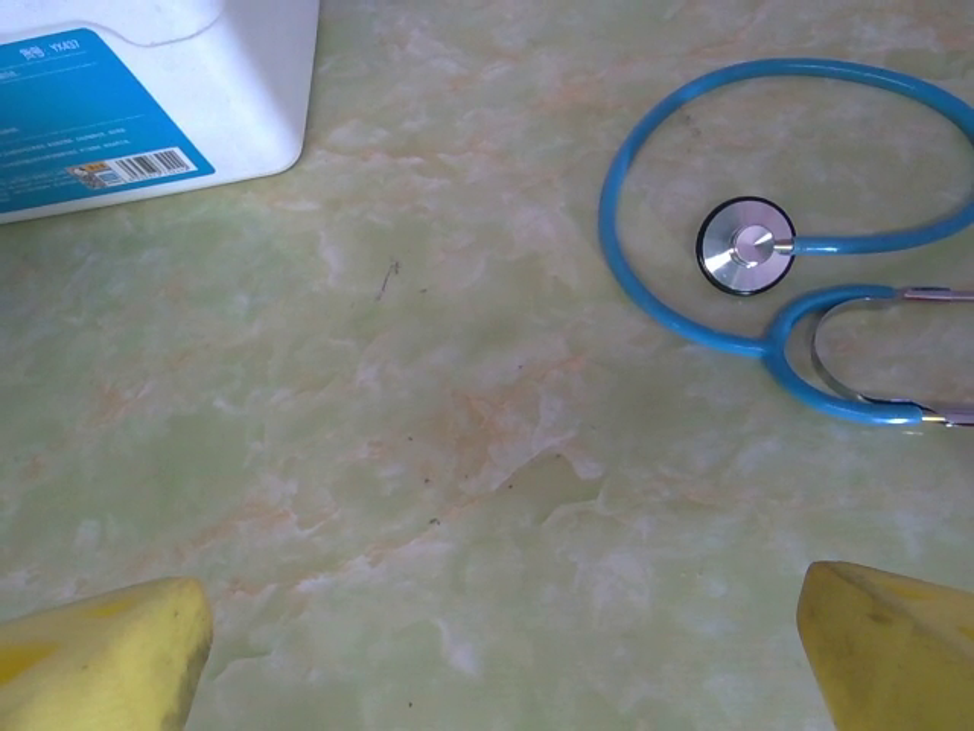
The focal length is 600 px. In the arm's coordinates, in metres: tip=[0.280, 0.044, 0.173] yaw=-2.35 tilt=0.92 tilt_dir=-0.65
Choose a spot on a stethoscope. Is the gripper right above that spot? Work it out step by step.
Stethoscope: at (749, 244)
Spot straight below the gripper: (574, 639)
Error right in the image ~ 0.095 m
Error up in the image ~ 0.161 m
Image right, in the arm's axes = (cos(yaw), sin(yaw)) = (cos(-2.35), sin(-2.35)) = (-0.703, -0.711)
Image up, in the arm's axes = (-sin(yaw), cos(yaw)) = (0.711, -0.703)
Move = error right * image right + error up * image up = 0.095 * (-0.703, -0.711) + 0.161 * (0.711, -0.703) = (0.048, -0.181) m
Goal = tip + move = (0.280, 0.044) + (0.048, -0.181) = (0.328, -0.137) m
Distance to move = sqrt(0.048**2 + (-0.181)**2) = 0.187 m
Lined up (within 0.02 m)? 0.187 >= 0.02, so no
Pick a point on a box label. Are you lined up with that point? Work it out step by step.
Box label: at (85, 133)
Spot straight below the gripper: (574, 639)
Error right in the image ~ -0.239 m
Error up in the image ~ 0.255 m
Image right, in the arm's axes = (cos(yaw), sin(yaw)) = (cos(-2.35), sin(-2.35)) = (-0.703, -0.711)
Image up, in the arm's axes = (-sin(yaw), cos(yaw)) = (0.711, -0.703)
Move = error right * image right + error up * image up = -0.239 * (-0.703, -0.711) + 0.255 * (0.711, -0.703) = (0.349, -0.009) m
Goal = tip + move = (0.280, 0.044) + (0.349, -0.009) = (0.629, 0.035) m
Distance to move = sqrt(0.349**2 + (-0.009)**2) = 0.349 m
Lined up (within 0.02 m)? 0.349 >= 0.02, so no
